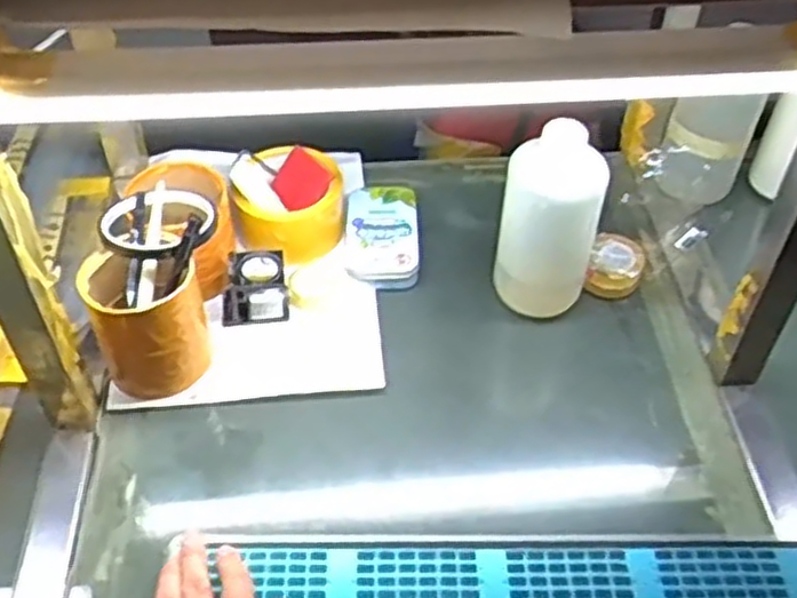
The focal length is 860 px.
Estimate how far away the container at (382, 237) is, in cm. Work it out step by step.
Opposite edges: (382, 185), (382, 289)
True span ≈ 9.3 cm
Span in pixels = 289 - 185 = 104 px
Distance = focal length * true span / span in pixels = 860 * 9.3 / 104 = 76.9 cm
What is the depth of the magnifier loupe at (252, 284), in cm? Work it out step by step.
Opposite edges: (255, 250), (255, 323)
True span ≈ 6.0 cm
Span in pixels = 323 - 250 = 73 px
Distance = focal length * true span / span in pixels = 860 * 6.0 / 73 = 70.7 cm
